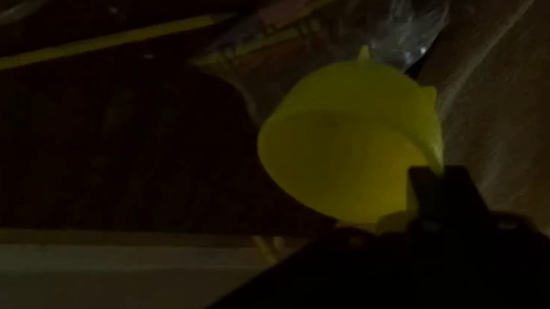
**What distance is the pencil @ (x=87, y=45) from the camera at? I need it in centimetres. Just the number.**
34.5

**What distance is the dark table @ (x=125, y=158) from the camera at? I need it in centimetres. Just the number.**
43.3

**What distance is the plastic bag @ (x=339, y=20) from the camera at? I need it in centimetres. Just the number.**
34.2

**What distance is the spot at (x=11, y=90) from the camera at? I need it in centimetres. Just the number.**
36.3

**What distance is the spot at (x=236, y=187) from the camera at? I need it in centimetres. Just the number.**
49.0

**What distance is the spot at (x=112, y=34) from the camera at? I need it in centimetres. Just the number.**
34.1

